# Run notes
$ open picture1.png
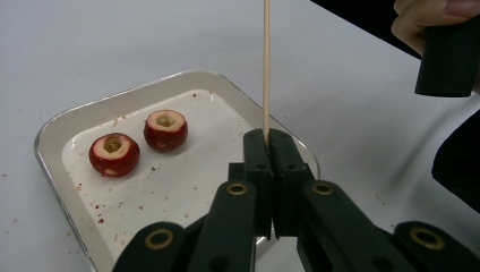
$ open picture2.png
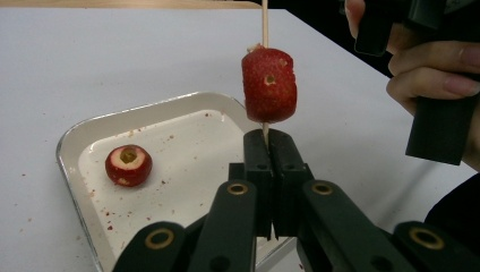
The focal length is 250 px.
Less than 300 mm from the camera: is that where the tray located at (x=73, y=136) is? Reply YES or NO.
YES
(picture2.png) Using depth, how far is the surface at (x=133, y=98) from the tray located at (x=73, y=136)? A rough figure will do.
76 mm
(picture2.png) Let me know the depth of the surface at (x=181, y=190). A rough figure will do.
178 mm
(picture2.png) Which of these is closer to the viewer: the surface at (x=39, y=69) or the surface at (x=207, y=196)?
the surface at (x=207, y=196)
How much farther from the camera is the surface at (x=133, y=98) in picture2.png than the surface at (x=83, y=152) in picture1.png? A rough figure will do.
68 mm
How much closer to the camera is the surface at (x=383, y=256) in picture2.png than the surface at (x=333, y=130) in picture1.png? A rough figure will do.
192 mm
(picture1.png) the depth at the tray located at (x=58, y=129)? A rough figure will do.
165 mm
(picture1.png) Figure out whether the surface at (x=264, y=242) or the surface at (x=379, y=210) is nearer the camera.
the surface at (x=264, y=242)
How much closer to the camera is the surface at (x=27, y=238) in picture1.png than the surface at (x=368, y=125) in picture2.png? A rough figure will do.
172 mm
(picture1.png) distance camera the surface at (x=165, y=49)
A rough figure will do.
277 mm
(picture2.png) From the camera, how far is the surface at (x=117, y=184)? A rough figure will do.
163 mm
